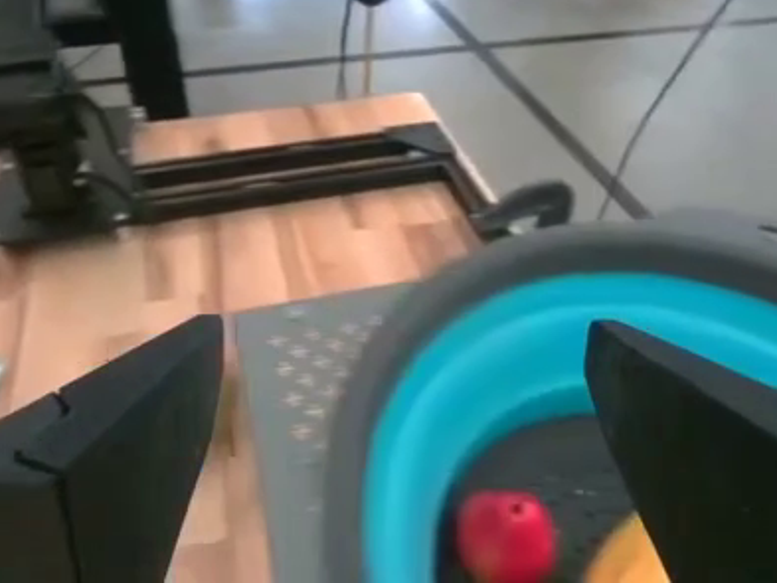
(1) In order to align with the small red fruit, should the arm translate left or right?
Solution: Right
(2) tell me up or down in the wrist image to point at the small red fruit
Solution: Down
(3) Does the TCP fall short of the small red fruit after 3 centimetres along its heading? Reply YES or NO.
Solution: YES
